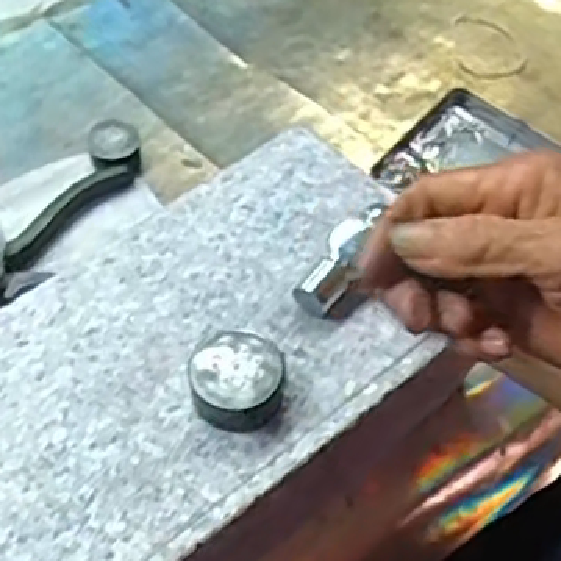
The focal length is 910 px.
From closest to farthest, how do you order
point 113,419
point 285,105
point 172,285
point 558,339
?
point 558,339
point 113,419
point 172,285
point 285,105

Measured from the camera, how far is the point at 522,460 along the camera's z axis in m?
0.479

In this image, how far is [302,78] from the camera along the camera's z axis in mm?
602

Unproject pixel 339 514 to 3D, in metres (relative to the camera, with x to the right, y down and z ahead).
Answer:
(0.028, 0.112, 0.430)

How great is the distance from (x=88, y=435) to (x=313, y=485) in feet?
0.367

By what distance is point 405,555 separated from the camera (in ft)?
1.509

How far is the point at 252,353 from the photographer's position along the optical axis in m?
0.368

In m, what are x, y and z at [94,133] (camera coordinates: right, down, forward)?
(-0.111, -0.087, 0.556)

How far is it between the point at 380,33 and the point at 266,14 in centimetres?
8.0

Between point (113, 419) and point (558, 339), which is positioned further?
point (113, 419)

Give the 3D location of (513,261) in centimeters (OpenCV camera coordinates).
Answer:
(7.6, -0.6, 29.8)

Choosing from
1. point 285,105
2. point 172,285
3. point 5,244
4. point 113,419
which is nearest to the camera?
point 113,419

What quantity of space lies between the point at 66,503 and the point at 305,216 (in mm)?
172

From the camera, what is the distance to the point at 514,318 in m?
0.338

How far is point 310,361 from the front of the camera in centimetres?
38.9

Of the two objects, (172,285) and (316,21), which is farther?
(316,21)

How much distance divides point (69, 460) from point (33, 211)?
201 mm

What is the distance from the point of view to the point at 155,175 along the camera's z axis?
55.6 cm

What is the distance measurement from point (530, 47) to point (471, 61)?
41mm

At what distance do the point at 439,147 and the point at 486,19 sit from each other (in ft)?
0.407

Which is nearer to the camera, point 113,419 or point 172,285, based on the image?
point 113,419

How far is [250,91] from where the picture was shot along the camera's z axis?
597 mm

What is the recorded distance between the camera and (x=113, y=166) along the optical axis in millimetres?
539
